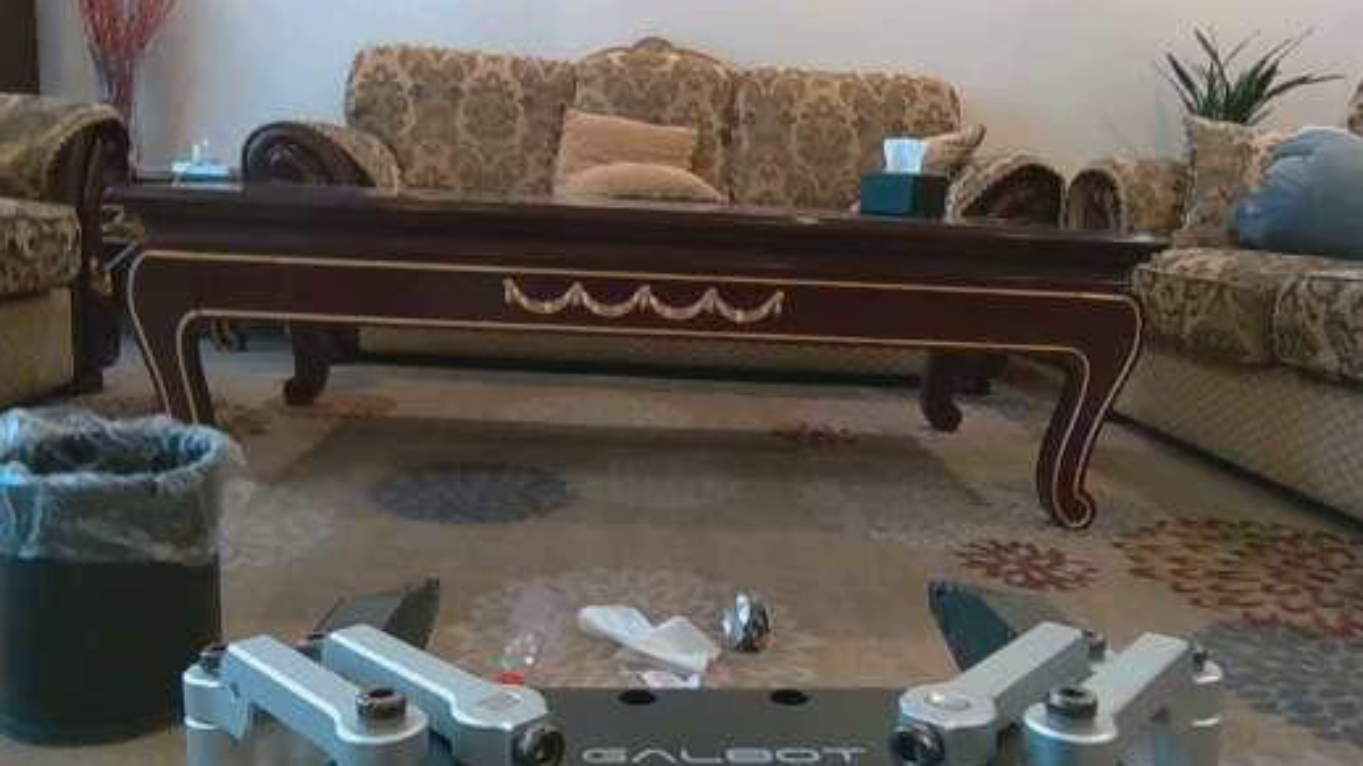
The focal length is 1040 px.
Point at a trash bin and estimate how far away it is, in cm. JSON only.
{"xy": [98, 514], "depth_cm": 95.5}
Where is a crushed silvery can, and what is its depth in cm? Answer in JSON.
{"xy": [745, 625], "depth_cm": 124.6}
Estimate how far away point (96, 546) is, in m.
0.96
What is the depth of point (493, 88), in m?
3.44
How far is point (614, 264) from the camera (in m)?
1.69
